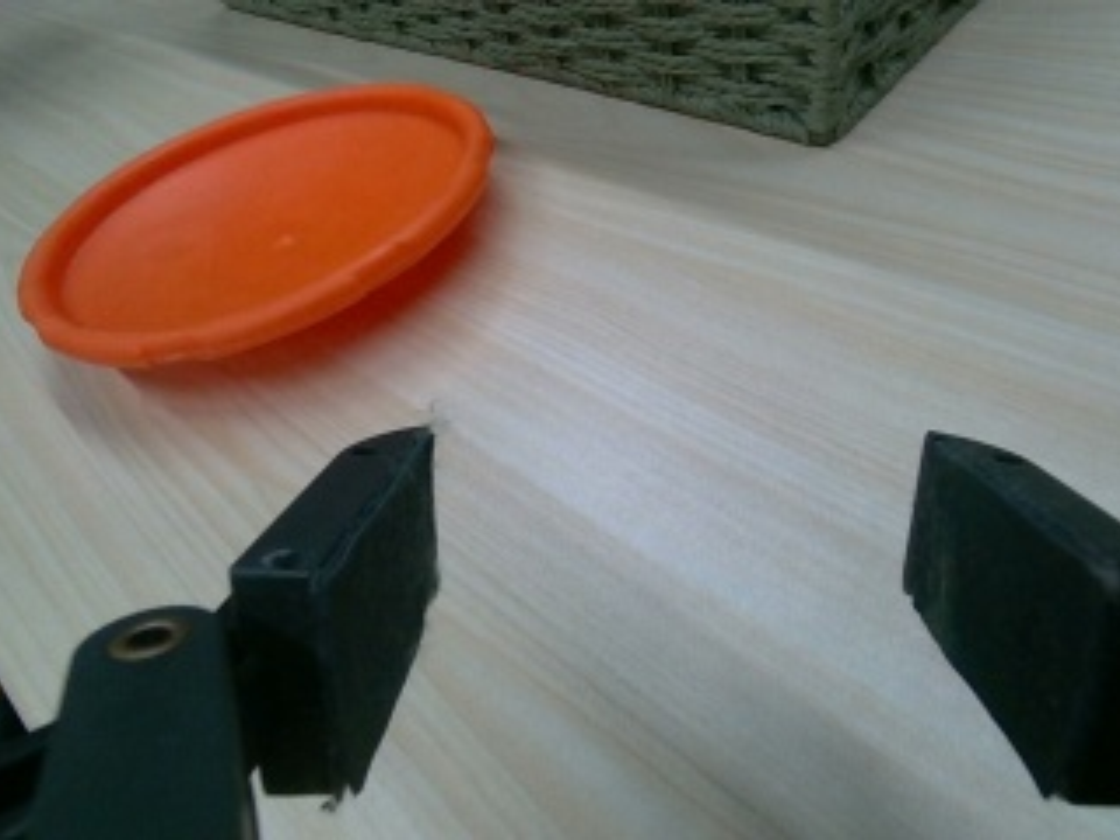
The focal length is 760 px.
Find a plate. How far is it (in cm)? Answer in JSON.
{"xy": [257, 218], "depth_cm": 26.2}
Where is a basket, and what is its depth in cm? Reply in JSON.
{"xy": [680, 54], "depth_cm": 24.6}
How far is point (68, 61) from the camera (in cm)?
42.3
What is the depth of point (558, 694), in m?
0.143
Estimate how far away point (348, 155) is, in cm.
27.6
